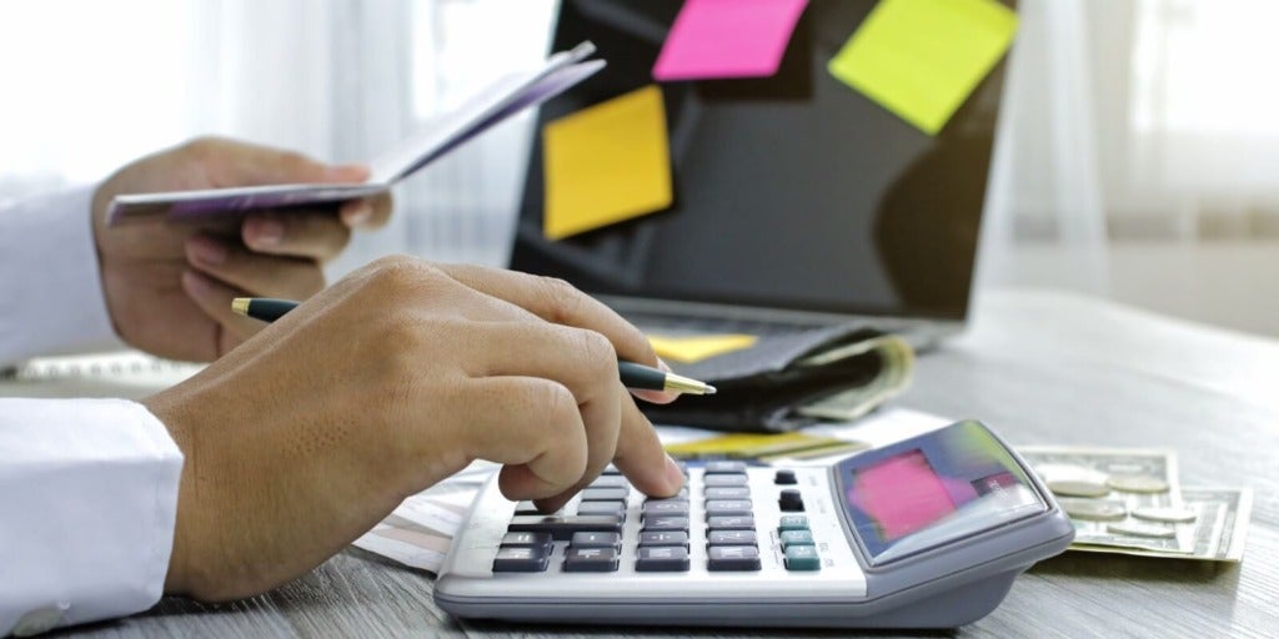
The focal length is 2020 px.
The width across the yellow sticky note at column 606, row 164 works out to 68 millimeters.
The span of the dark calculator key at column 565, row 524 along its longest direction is 29 millimeters.
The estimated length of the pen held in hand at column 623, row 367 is 133 millimeters.
